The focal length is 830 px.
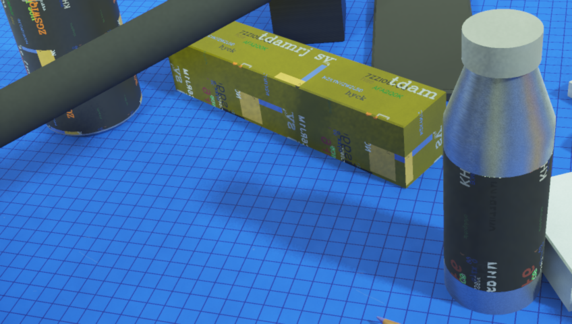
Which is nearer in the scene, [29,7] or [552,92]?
[29,7]

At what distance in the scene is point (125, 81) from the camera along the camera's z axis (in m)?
0.527

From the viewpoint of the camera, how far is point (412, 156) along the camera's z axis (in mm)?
447

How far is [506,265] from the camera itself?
1.176ft

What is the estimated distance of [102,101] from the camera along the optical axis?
518 millimetres

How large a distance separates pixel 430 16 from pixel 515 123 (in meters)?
0.285

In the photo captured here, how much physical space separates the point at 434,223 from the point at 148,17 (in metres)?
0.182

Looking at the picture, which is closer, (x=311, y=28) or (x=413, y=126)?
(x=413, y=126)

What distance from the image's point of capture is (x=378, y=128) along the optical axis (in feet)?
1.453

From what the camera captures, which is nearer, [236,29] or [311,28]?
[236,29]

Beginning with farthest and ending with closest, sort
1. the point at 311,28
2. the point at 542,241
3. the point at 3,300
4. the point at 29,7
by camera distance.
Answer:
the point at 311,28 > the point at 29,7 > the point at 3,300 > the point at 542,241

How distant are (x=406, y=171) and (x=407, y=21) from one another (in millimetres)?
175

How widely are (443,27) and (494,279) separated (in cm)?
25.5

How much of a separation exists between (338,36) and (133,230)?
219 millimetres

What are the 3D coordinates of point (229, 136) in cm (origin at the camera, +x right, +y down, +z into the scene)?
(-3.5, -1.6, 51.5)

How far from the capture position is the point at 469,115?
323mm

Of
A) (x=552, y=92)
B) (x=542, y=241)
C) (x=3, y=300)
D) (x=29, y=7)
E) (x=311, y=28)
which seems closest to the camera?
(x=542, y=241)

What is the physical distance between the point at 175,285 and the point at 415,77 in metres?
0.211

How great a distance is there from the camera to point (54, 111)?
13.76 inches

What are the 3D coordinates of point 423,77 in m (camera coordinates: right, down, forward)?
(0.087, -0.053, 0.526)

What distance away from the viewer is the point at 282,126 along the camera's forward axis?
50.2cm

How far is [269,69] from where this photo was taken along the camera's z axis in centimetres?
49.0

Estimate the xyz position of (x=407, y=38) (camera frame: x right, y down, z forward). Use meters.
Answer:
(0.083, -0.084, 0.567)
